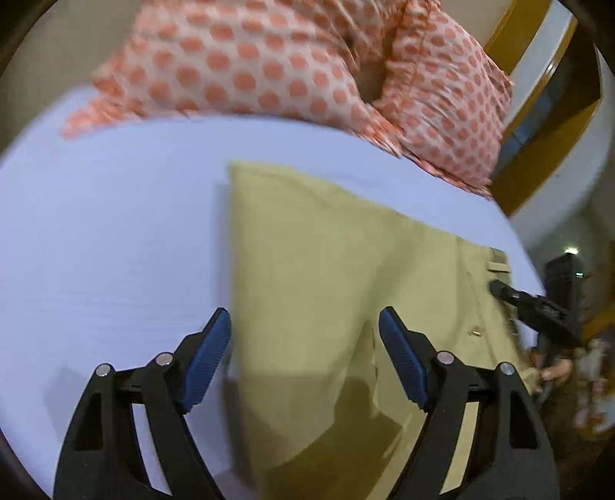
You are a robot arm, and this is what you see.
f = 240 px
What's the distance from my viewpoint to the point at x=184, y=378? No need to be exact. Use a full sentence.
The point at x=184, y=378 is at a depth of 6 centimeters.
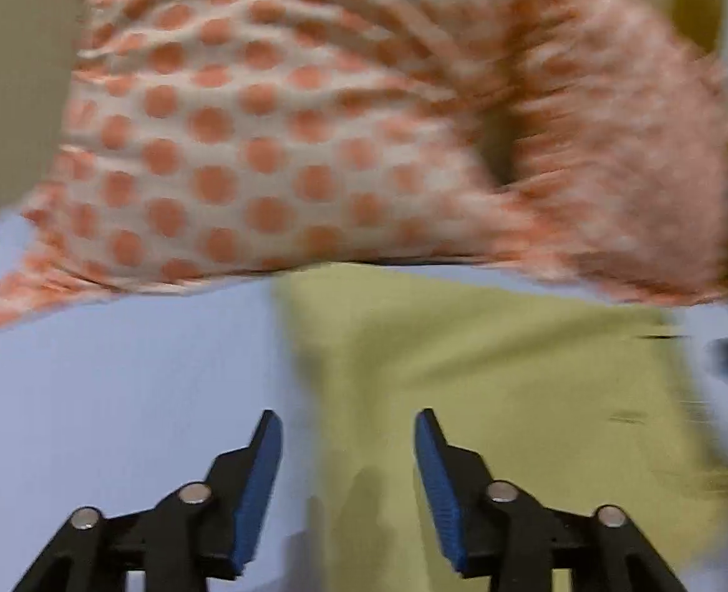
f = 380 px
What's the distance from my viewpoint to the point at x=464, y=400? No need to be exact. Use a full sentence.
The point at x=464, y=400 is at a depth of 19 centimeters.
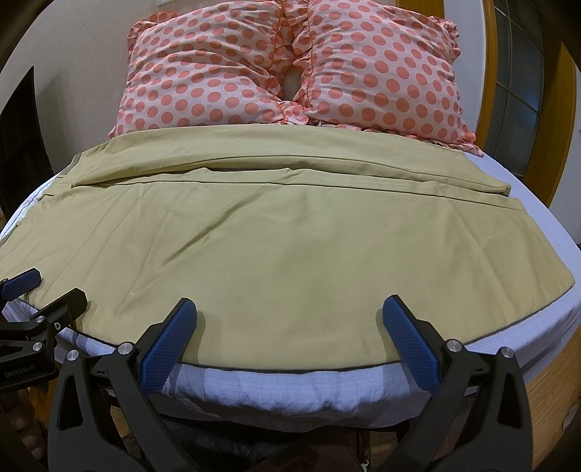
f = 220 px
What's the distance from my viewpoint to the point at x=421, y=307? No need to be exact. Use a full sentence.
The point at x=421, y=307 is at a depth of 11 centimeters.
